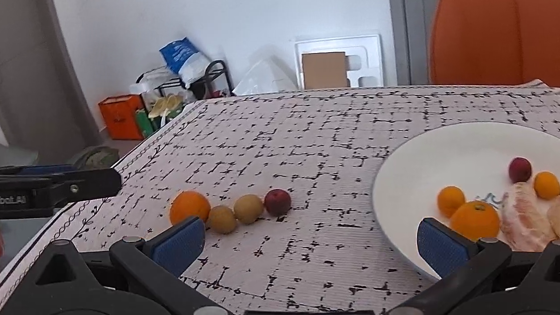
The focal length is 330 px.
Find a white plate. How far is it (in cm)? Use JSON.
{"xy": [467, 155], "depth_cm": 29.9}
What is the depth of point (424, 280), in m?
0.212
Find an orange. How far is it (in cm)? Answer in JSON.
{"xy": [477, 220], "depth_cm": 20.8}
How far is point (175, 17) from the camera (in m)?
1.917
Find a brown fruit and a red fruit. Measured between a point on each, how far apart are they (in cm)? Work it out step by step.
Brown fruit: at (249, 208), depth: about 29.6 cm
Red fruit: at (276, 202), depth: about 30.0 cm
Gap across the image: about 2.5 cm
Depth gap = 30.0 - 29.6 = 0.4 cm
Total distance = sqrt(gap across the image^2 + depth gap^2) = sqrt(2.5^2 + 0.4^2) = 2.5 cm
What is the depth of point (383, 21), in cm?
160.4
